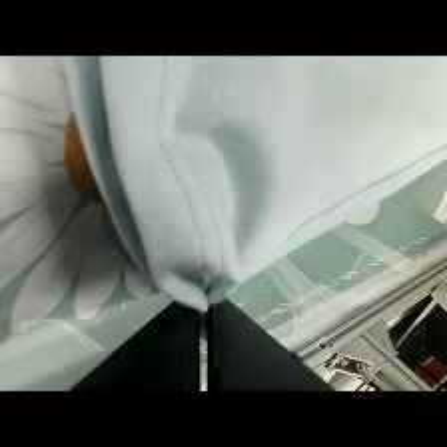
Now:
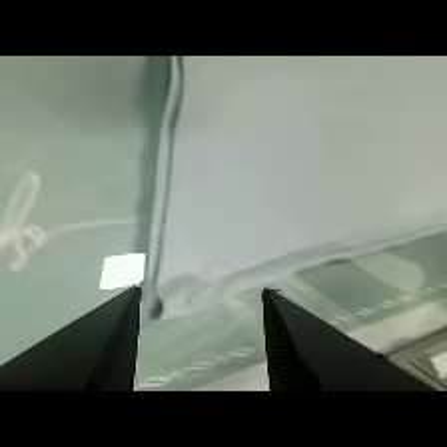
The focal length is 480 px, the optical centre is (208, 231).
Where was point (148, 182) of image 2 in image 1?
out of view
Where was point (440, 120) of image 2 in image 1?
out of view
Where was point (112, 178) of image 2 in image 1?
out of view
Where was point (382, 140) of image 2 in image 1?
out of view
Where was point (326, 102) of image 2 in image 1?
out of view
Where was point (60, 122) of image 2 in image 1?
out of view
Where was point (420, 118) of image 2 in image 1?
out of view
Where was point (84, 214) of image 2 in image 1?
out of view
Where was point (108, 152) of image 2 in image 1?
out of view
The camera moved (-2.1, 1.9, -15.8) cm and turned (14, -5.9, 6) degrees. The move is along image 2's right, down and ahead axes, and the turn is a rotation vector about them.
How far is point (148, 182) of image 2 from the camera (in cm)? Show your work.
Match in image 1: out of view, so can't triangulate
Estimated depth ≈ 22.4 cm
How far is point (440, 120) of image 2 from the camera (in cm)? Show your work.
Match in image 1: out of view, so can't triangulate
Estimated depth ≈ 34.2 cm
